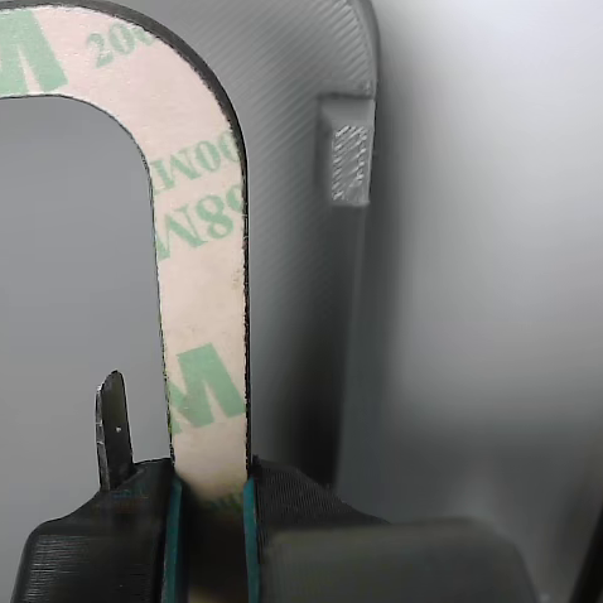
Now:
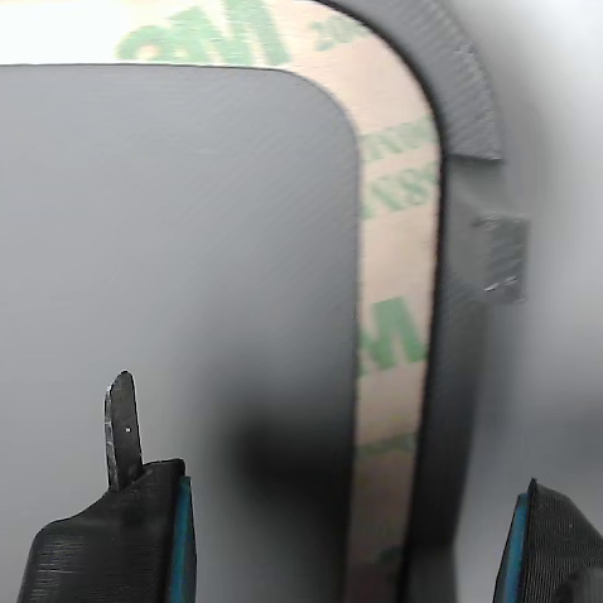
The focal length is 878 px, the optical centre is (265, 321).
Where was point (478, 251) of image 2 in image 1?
[330, 156]
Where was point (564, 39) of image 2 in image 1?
[454, 20]
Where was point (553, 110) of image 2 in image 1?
[446, 85]
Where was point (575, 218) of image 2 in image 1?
[473, 185]
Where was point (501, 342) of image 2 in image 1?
[410, 305]
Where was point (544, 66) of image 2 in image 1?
[436, 45]
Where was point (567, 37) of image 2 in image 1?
[456, 18]
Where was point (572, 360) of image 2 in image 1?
[479, 323]
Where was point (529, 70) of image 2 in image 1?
[423, 49]
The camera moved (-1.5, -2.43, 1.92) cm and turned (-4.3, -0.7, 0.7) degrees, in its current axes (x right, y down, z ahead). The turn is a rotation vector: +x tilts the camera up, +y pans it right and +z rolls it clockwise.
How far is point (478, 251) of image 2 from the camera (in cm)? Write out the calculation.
Match in image 1: (330, 156)
Lens distortion: too large to triangulate
Estimated depth: about 10.1 cm
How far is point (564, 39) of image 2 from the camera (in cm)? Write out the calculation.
Match in image 1: (454, 20)
Lens distortion: too large to triangulate
Estimated depth: about 14.9 cm
